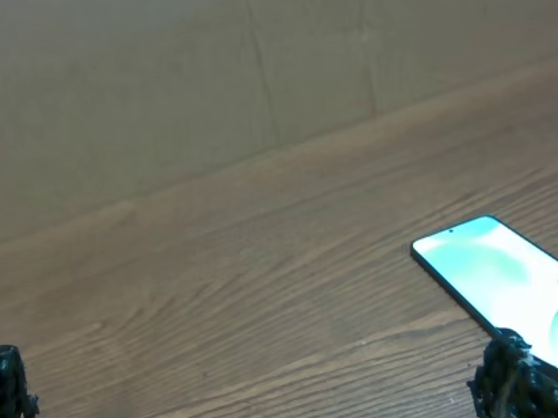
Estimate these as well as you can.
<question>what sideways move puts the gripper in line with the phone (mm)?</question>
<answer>195 millimetres to the right</answer>
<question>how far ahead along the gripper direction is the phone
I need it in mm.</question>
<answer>162 millimetres</answer>
